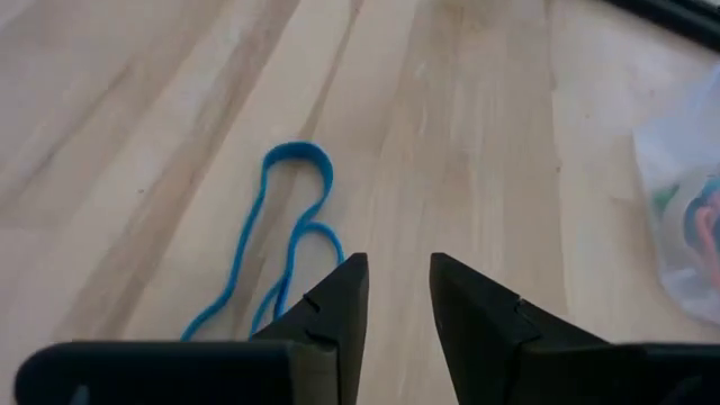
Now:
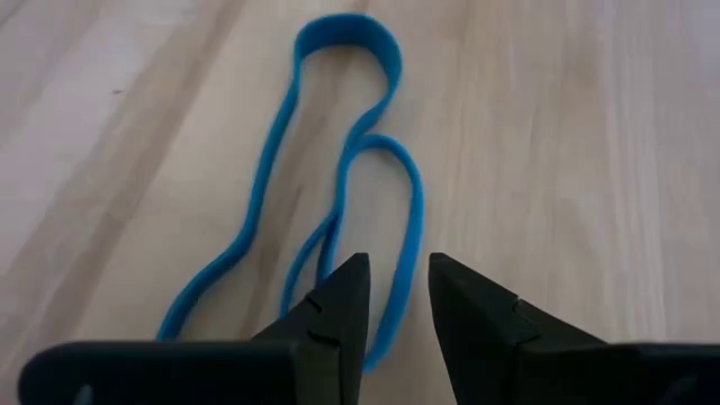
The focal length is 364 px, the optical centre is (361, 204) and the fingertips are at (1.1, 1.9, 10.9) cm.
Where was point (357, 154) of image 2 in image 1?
[303, 233]
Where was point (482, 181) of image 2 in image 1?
[385, 252]
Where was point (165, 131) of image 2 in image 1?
[173, 218]
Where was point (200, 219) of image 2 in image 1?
[197, 278]
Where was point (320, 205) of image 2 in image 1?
[277, 268]
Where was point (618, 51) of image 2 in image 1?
[483, 159]
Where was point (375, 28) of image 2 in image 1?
[316, 150]
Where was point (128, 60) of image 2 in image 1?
[148, 168]
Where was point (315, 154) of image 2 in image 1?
[275, 234]
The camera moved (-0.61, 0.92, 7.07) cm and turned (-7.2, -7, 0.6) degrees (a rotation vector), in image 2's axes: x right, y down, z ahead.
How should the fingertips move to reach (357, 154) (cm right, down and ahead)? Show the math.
In image 1: (303, 233)
Lens distortion: small
Corrected for the turn = (303, 233) rotated by (7.2, 7, -0.6) degrees = (348, 187)
Shift in y = 187 - 154 = 33 px
Pixels from centre = 187 - 204 = -17 px
Depth = (focal length * move down - pixels from centre * move ahead) / shift = (364 * 0.92 - (-17) * 7.07) / 33 = (334.88 - (-120.19)) / 33 = 455.07 / 33 = 13.8 cm
Right of the camera = (x - centre x) * depth / focal length = (357 - 361) * 13.8 / 364 = -0.2 cm
Down from the camera = (y - centre y) * depth / focal length = (154 - 204) * 13.8 / 364 = -1.9 cm
From the fingertips = (right, down, depth) - fingertips = (-0.2, -1.9, 13.8) - (1.1, 1.9, 10.9) = (-1.3, -3.8, 2.9) cm
If I closed now, would that point be between the fingertips? no
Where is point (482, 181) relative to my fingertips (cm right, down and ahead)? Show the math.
In image 1: (385, 252)
Lens distortion: small
Corrected for the turn = (385, 252) rotated by (7.2, 7, -0.6) degrees = (430, 206)
Shift in x = 430 - 482 = -52 px
Pixels from centre = 430 - 361 = 69 px
Depth = (focal length * move right - pixels from centre * move ahead) / shift = (364 * (-0.61) - 69 * 7.07) / (-52) = (-222.04 - 487.83) / (-52) = -709.87 / (-52) = 13.7 cm
Right of the camera = (x - centre x) * depth / focal length = (482 - 361) * 13.7 / 364 = 4.6 cm
Down from the camera = (y - centre y) * depth / focal length = (181 - 204) * 13.7 / 364 = -0.9 cm
From the fingertips = (right, down, depth) - fingertips = (4.6, -0.9, 13.7) - (1.1, 1.9, 10.9) = (3.5, -2.8, 2.8) cm
If I closed now, would that point be between the fingertips? no
